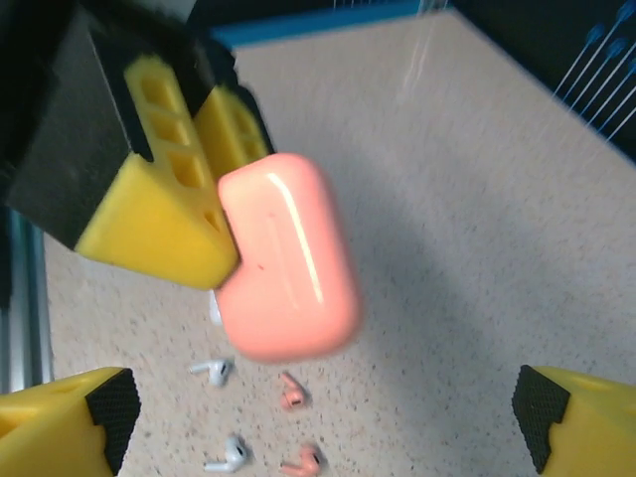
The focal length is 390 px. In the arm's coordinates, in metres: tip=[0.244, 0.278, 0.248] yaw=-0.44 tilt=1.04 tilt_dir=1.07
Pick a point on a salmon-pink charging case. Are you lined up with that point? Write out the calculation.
Salmon-pink charging case: at (290, 307)
Spot straight below the gripper: (296, 460)
Gap right in the image ≈ -0.008 m
Gap up in the image ≈ 0.020 m
Image right, in the arm's axes = (cos(yaw), sin(yaw)) = (cos(-0.44), sin(-0.44)) = (0.905, -0.426)
Image up, in the arm's axes = (-sin(yaw), cos(yaw)) = (0.426, 0.905)
Move = gap right × image right + gap up × image up = -0.008 × (0.905, -0.426) + 0.020 × (0.426, 0.905) = (0.001, 0.022) m
New position = tip + move = (0.244, 0.278) + (0.001, 0.022) = (0.245, 0.300) m
Distance to move = √(0.001² + 0.022²) = 0.022 m
Lined up (within 0.02 m)? 0.022 ≥ 0.02, so no
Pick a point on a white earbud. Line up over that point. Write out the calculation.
White earbud: at (217, 368)
Spot straight below the gripper: (296, 460)
Gap right in the image ≈ -0.067 m
Gap up in the image ≈ 0.067 m
Image right, in the arm's axes = (cos(yaw), sin(yaw)) = (cos(-0.44), sin(-0.44)) = (0.905, -0.426)
Image up, in the arm's axes = (-sin(yaw), cos(yaw)) = (0.426, 0.905)
Move = gap right × image right + gap up × image up = -0.067 × (0.905, -0.426) + 0.067 × (0.426, 0.905) = (-0.032, 0.089) m
New position = tip + move = (0.244, 0.278) + (-0.032, 0.089) = (0.212, 0.367) m
Distance to move = √((-0.032)² + 0.089²) = 0.095 m
Lined up before the move (within 0.02 m)? 0.095 ≥ 0.02, so no
